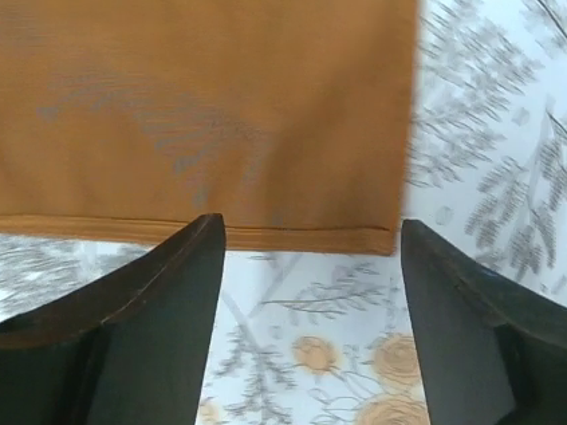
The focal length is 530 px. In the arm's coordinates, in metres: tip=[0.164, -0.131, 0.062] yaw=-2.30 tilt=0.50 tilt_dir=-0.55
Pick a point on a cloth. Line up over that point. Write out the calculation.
Cloth: at (157, 32)
Where the gripper would land: (325, 160)
Gap right in the image ≈ -0.060 m
Gap up in the image ≈ 0.045 m
Image right, in the arm's axes = (cos(yaw), sin(yaw)) = (cos(-2.30), sin(-2.30)) = (-0.666, -0.746)
Image up, in the arm's axes = (-sin(yaw), cos(yaw)) = (0.746, -0.666)
Move = gap right * image right + gap up * image up = -0.060 * (-0.666, -0.746) + 0.045 * (0.746, -0.666) = (0.074, 0.015) m
Goal = tip + move = (0.164, -0.131) + (0.074, 0.015) = (0.238, -0.116) m
Distance to move = sqrt(0.074^2 + 0.015^2) = 0.076 m
Already lined up (within 0.02 m)? 0.076 >= 0.02, so no
